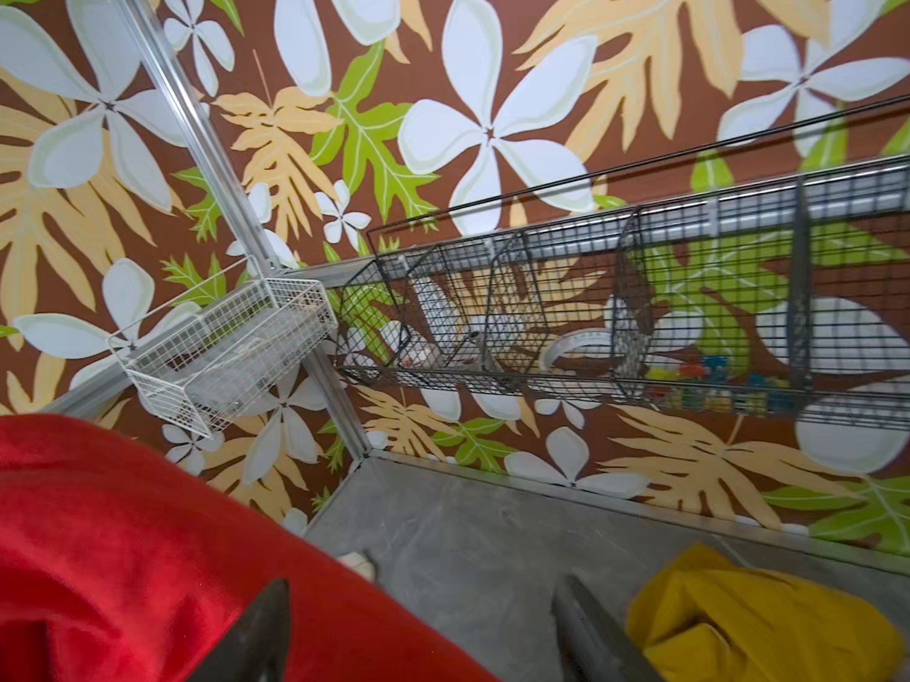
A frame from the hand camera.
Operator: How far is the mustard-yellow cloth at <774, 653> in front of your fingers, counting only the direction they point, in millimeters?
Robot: 130
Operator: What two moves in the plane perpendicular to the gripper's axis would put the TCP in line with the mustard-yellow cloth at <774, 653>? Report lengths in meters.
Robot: 0.281 right; 0.248 down
